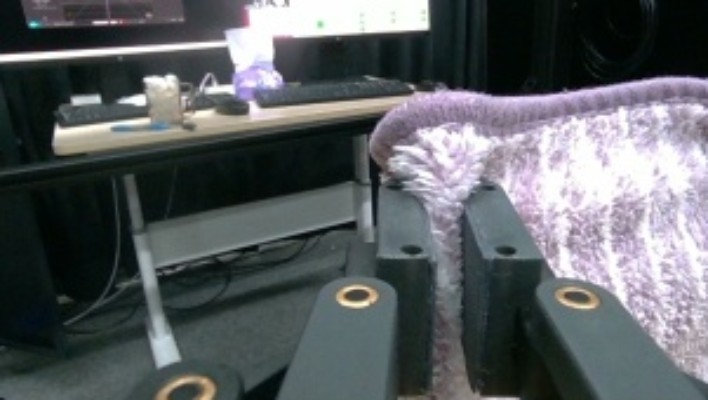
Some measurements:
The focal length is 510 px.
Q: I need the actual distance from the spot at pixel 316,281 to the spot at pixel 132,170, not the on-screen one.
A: 1074 mm
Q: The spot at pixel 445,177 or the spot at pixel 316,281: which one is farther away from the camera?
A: the spot at pixel 316,281
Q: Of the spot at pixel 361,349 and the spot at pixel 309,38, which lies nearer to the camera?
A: the spot at pixel 361,349
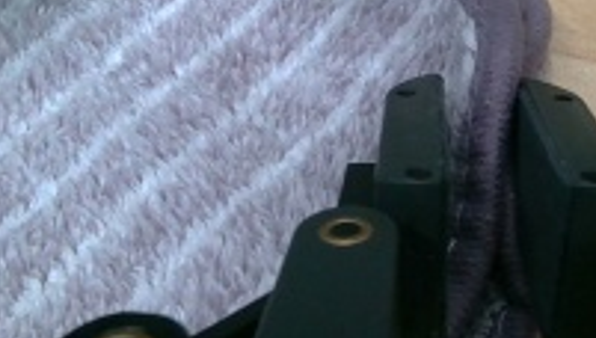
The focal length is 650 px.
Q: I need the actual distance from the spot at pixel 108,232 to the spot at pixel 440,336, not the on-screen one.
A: 55 mm
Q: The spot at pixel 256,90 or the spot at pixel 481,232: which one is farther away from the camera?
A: the spot at pixel 256,90
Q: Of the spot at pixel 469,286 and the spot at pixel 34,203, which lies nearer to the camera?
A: the spot at pixel 469,286
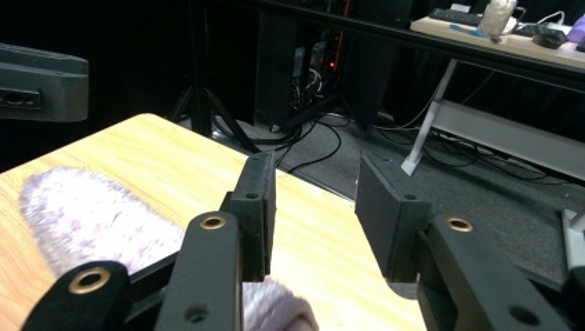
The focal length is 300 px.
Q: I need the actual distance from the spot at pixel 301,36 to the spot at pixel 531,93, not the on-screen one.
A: 1189 mm
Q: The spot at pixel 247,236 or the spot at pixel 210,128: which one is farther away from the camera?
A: the spot at pixel 210,128
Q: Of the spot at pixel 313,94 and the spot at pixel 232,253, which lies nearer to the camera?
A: the spot at pixel 232,253
